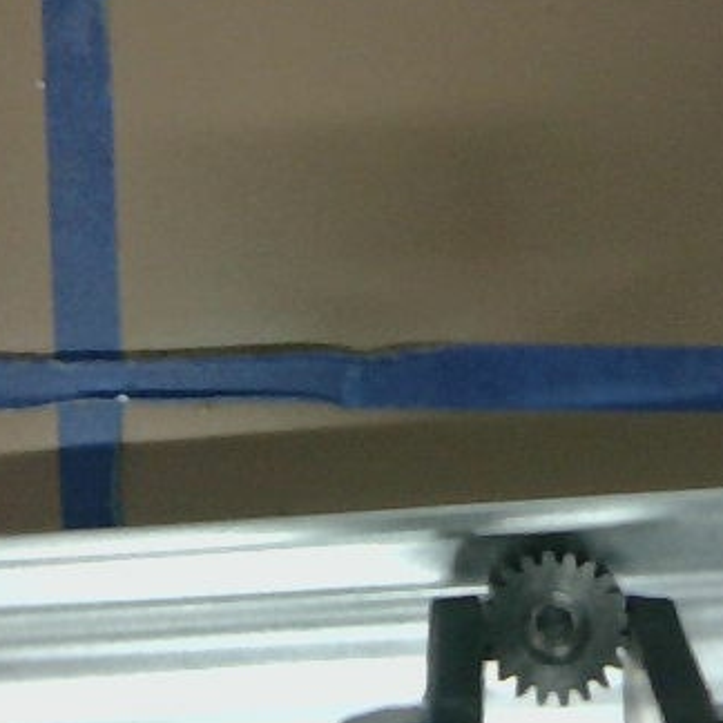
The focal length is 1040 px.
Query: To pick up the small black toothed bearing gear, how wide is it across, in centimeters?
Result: 2.0
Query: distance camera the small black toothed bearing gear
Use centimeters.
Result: 15.0
